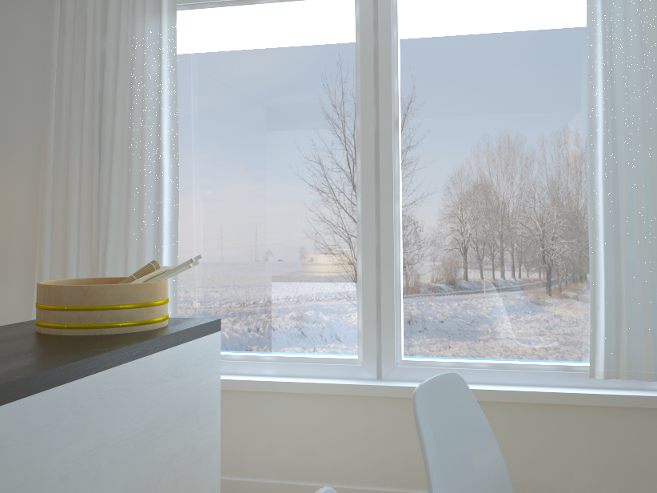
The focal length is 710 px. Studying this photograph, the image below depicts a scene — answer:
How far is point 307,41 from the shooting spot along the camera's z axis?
3.42 m

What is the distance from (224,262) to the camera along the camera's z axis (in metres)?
3.55

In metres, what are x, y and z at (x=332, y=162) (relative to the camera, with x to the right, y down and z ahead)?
(0.02, -0.41, 3.41)

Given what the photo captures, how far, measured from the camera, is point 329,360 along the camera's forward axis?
3411mm

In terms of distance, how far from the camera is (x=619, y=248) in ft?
9.70

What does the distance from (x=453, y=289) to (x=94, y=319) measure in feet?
5.78

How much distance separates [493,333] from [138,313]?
1.76m

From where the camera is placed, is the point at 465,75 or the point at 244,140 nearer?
the point at 465,75

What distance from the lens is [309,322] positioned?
345 cm

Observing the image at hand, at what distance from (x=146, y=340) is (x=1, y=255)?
2.25 meters

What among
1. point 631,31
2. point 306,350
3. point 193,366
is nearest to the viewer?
point 193,366

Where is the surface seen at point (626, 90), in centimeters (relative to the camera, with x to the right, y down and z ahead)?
(125, -66, 289)

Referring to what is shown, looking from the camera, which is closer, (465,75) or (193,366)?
(193,366)

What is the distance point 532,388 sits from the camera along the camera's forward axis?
311 centimetres

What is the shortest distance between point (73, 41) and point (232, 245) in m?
1.33

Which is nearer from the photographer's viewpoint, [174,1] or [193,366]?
[193,366]

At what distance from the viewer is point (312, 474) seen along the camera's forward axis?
3361 millimetres

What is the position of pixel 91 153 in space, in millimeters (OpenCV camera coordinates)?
(-1181, -466, 3545)

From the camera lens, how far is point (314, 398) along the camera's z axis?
3352 mm

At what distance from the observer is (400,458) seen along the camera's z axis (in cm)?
326

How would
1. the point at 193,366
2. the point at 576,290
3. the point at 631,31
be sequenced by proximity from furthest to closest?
1. the point at 576,290
2. the point at 631,31
3. the point at 193,366

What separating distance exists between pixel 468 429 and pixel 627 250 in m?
1.56

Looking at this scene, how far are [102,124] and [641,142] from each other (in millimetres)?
2501
